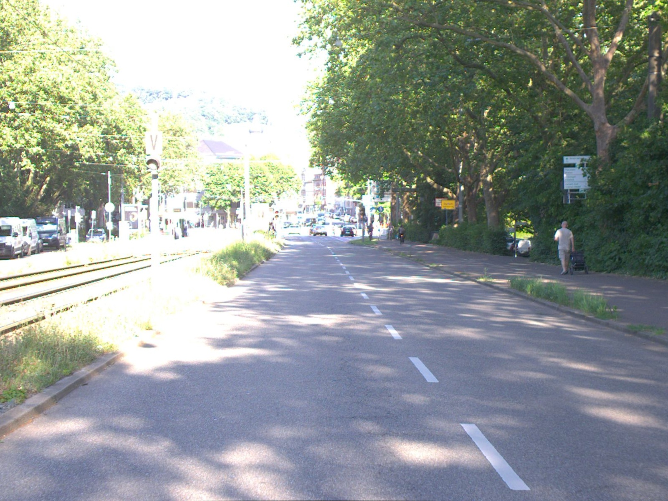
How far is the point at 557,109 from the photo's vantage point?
2334 inches

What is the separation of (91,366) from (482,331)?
9.24 meters

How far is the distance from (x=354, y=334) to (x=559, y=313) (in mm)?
7868

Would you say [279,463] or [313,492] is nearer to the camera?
[313,492]

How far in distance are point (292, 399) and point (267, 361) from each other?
3875 millimetres

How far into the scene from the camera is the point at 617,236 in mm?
45643

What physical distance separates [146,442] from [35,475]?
1.68m

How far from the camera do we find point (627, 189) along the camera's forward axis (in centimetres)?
4354

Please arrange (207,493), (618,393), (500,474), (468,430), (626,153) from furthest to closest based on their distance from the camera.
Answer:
(626,153)
(618,393)
(468,430)
(500,474)
(207,493)

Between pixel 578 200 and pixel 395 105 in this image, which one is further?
pixel 395 105

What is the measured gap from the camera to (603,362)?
58.5 ft

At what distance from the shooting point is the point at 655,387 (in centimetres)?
1495

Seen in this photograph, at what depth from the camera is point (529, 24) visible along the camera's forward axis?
47754 millimetres

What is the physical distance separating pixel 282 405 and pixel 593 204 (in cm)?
4100

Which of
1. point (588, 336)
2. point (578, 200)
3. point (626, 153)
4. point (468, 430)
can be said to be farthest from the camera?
point (578, 200)

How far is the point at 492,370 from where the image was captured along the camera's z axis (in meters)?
16.4

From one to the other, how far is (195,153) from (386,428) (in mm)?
15639

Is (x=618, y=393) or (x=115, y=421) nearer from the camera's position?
(x=115, y=421)

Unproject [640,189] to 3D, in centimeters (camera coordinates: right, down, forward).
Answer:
(862, -171, 4031)

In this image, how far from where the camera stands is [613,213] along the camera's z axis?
4500 centimetres

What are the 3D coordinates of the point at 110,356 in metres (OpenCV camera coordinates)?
(-2.51, 1.18, 16.01)

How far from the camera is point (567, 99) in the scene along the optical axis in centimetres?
5584

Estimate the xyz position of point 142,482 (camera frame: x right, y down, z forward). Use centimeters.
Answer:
(-118, 142, 883)
